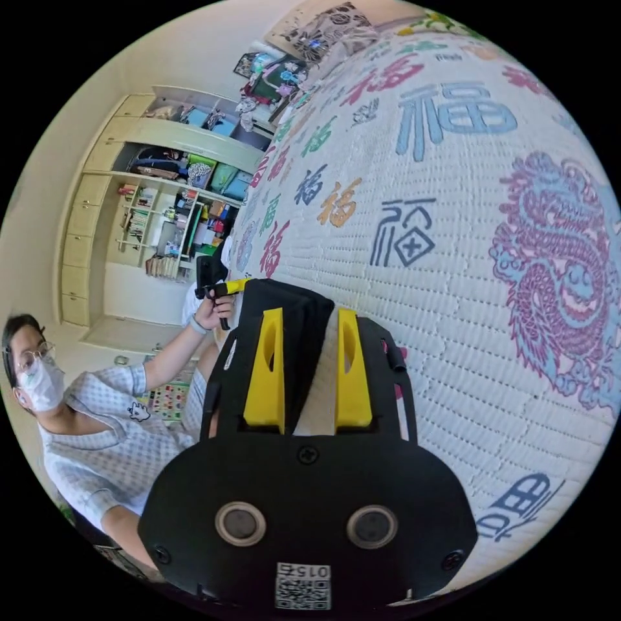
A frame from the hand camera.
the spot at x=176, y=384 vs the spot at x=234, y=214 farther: The spot at x=234, y=214
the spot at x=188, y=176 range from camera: 5.1 feet
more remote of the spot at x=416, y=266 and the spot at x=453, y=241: The spot at x=416, y=266
